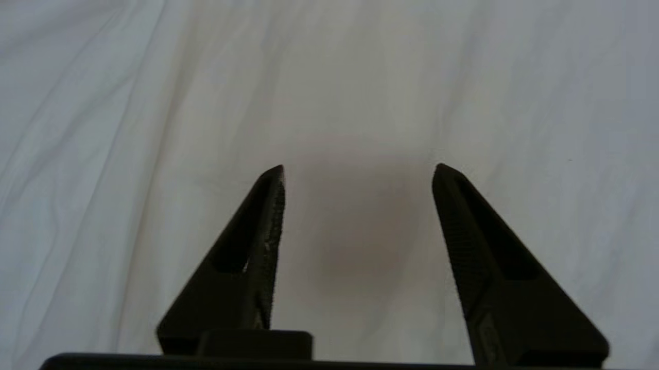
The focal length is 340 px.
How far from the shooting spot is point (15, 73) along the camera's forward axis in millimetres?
174
